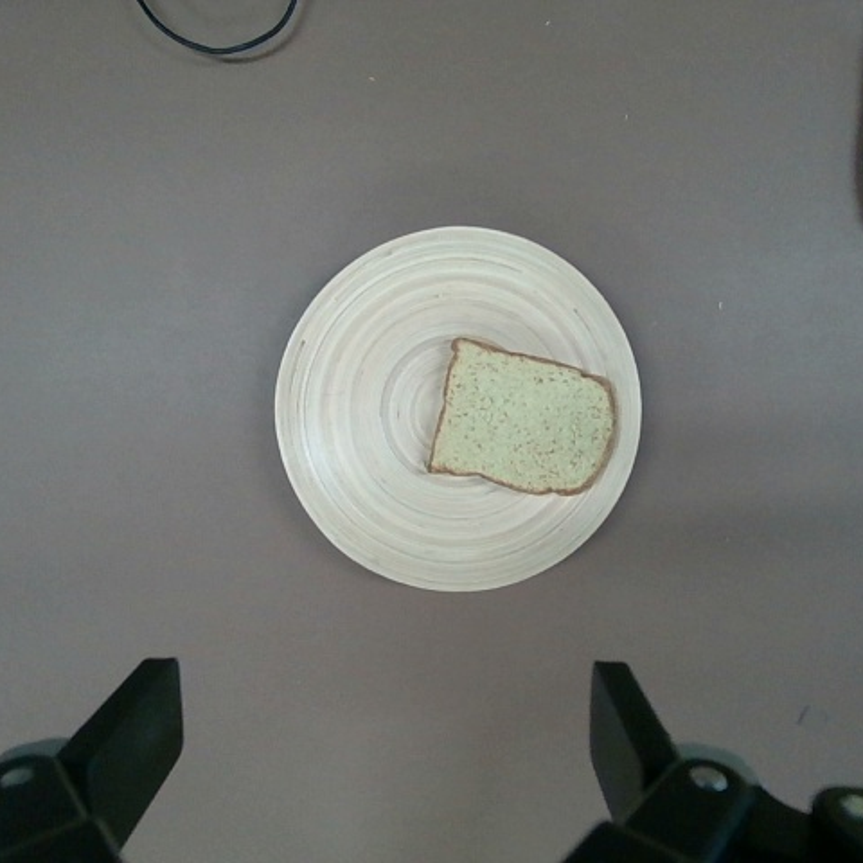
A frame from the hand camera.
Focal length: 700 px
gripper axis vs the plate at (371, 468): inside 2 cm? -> No.
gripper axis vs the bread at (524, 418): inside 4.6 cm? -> No.
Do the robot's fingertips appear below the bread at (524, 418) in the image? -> Yes.
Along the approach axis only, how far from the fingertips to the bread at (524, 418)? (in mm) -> 422 mm.
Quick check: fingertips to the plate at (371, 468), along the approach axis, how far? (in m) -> 0.44 m.
